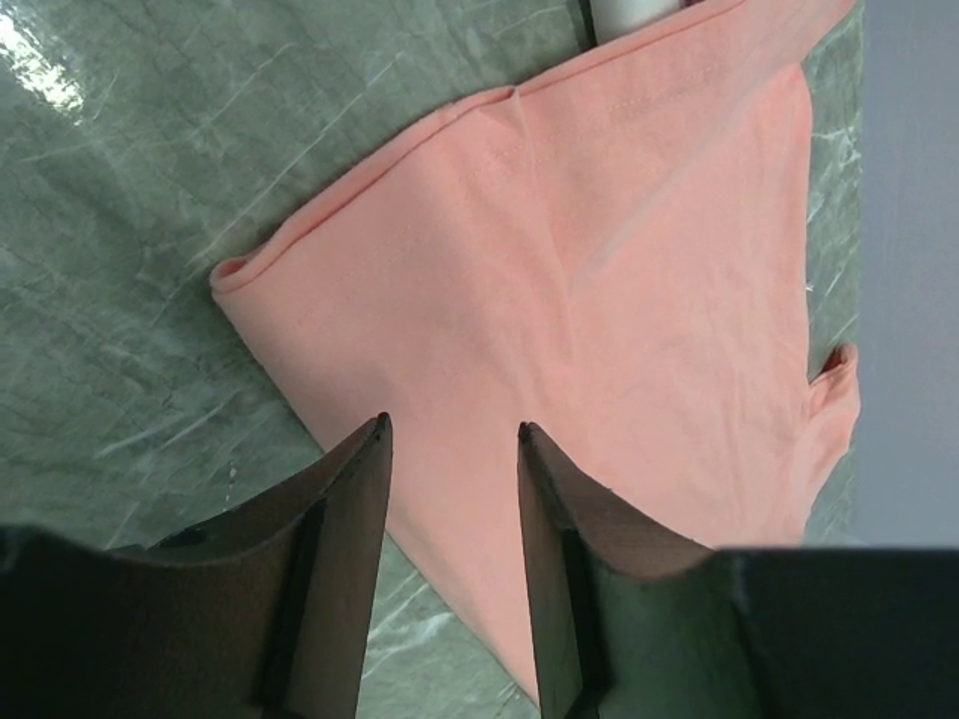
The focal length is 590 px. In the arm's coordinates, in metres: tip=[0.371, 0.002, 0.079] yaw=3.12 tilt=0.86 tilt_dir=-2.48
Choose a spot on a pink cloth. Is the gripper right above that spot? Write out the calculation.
Pink cloth: at (571, 253)
Going straight down, the gripper lands at: (334, 363)
Error right in the image ≈ 0.110 m
Error up in the image ≈ 0.023 m
Image right, in the arm's axes = (cos(yaw), sin(yaw)) = (cos(3.12), sin(3.12)) = (-1.000, 0.022)
Image up, in the arm's axes = (-sin(yaw), cos(yaw)) = (-0.022, -1.000)
Move = error right * image right + error up * image up = 0.110 * (-1.000, 0.022) + 0.023 * (-0.022, -1.000) = (-0.111, -0.021) m
Target = tip + move = (0.371, 0.002) + (-0.111, -0.021) = (0.260, -0.019) m
Distance to move = sqrt((-0.111)^2 + (-0.021)^2) = 0.113 m
Lined up (within 0.02 m)? 0.113 >= 0.02, so no
